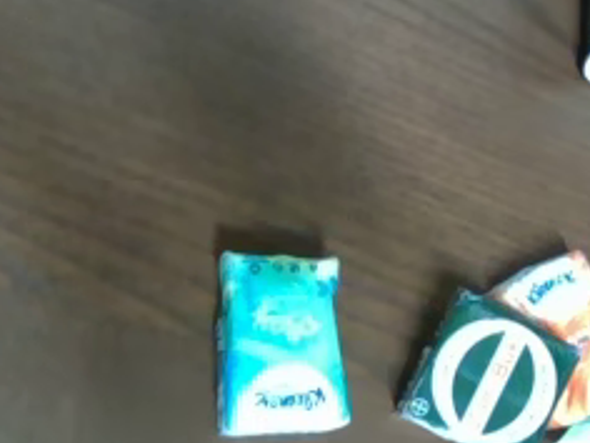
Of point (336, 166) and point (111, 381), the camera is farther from point (336, 166).
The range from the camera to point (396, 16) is 17 in.
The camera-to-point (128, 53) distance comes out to 15 in.
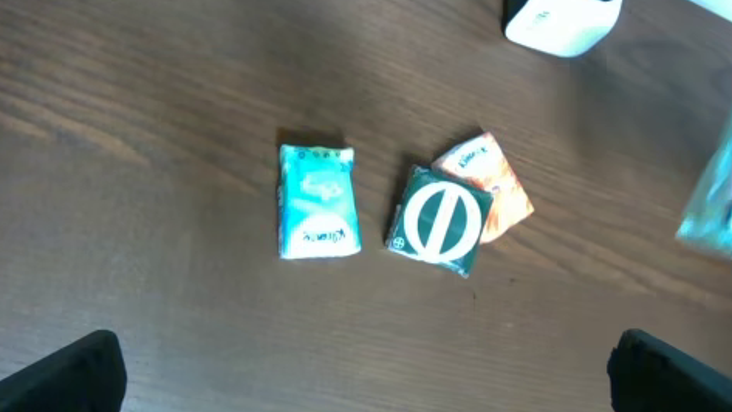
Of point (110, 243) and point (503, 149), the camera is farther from point (503, 149).
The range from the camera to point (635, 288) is 18 in.
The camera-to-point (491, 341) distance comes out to 16 in.
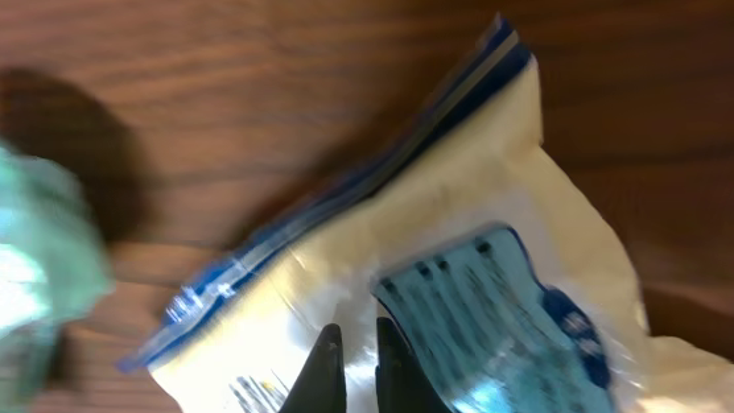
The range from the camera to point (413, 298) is 4 in.
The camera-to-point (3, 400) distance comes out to 5 in.
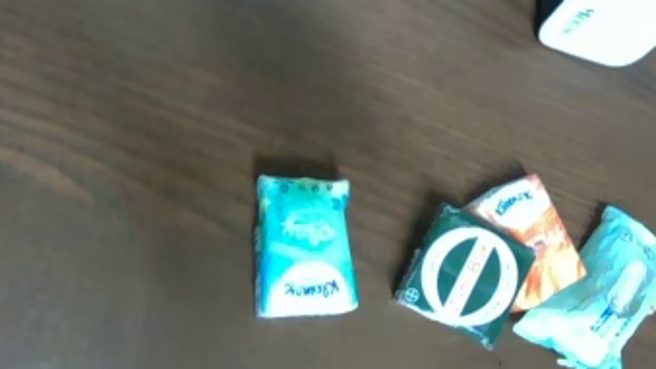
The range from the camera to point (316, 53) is 16 in.
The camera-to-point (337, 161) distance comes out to 15 in.
